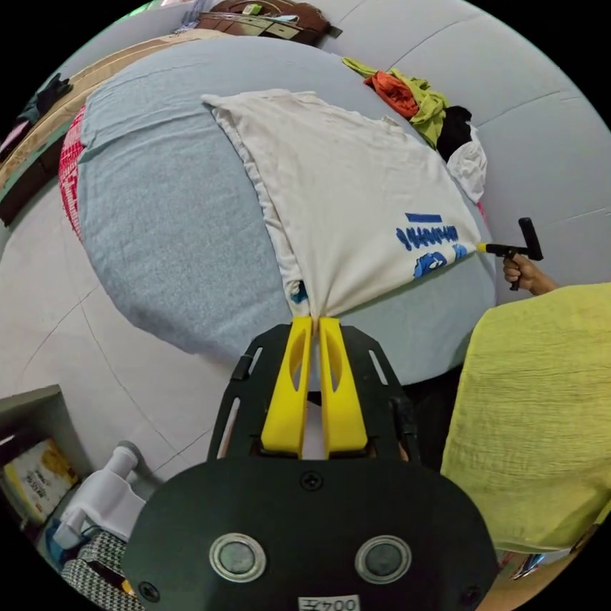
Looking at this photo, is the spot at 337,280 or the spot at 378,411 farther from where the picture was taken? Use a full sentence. Seen from the camera, of the spot at 337,280 and the spot at 378,411 the further one is the spot at 337,280.
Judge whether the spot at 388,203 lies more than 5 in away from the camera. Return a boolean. true
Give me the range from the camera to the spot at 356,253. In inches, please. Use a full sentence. From where the picture was taken, the spot at 356,253 is about 9.1 in away.
